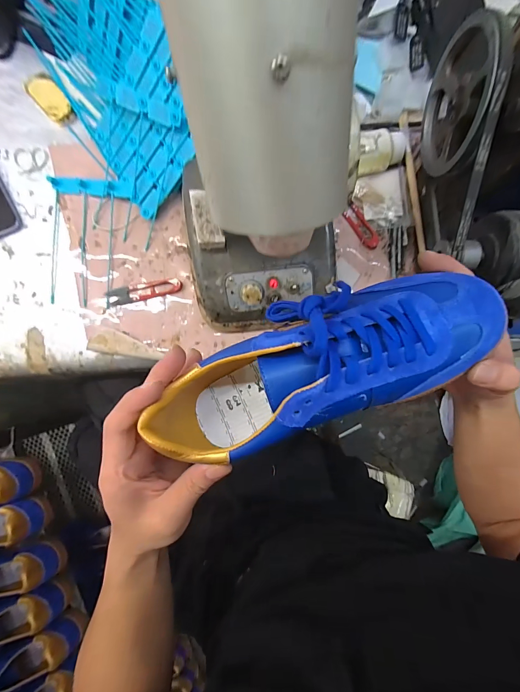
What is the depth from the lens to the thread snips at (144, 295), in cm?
42.8
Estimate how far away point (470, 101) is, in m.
0.294
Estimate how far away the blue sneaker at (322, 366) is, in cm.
21.4
